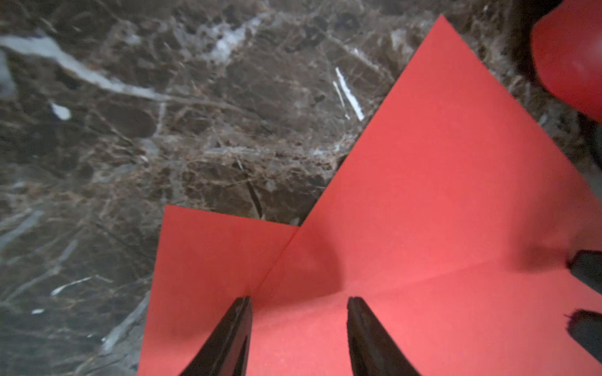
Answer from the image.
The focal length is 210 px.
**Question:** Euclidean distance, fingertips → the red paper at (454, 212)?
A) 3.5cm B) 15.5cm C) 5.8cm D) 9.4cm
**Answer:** D

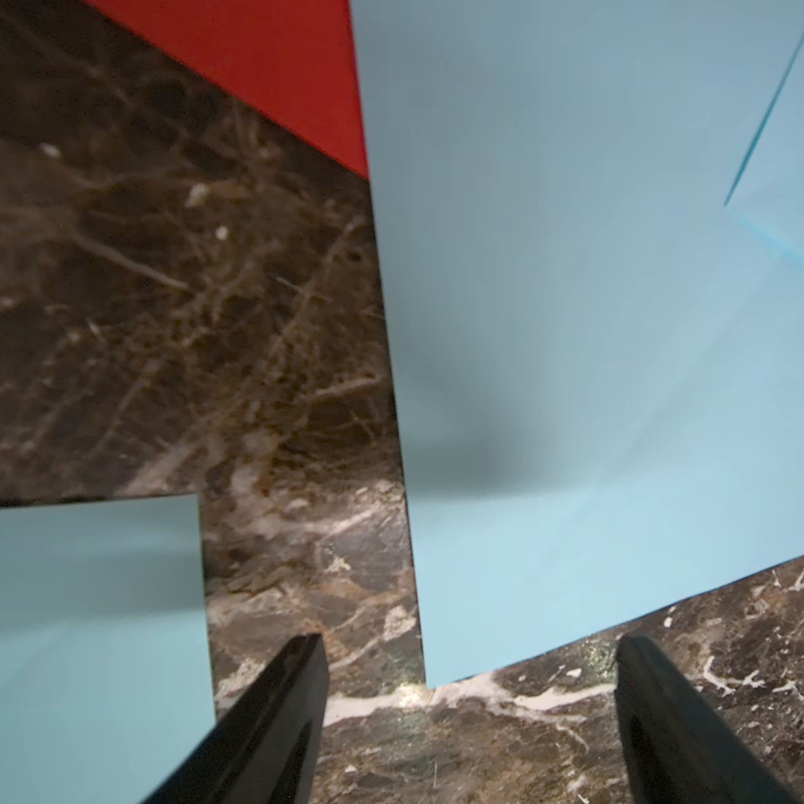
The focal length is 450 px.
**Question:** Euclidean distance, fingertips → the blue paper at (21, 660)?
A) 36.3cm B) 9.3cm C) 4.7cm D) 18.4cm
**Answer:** B

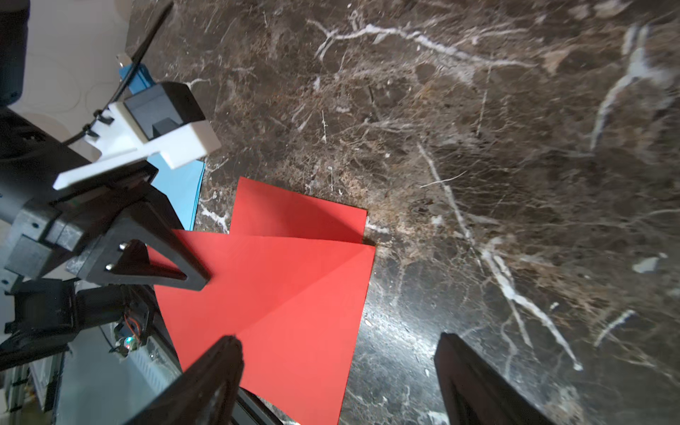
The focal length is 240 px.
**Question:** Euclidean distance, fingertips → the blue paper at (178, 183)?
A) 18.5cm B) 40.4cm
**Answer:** B

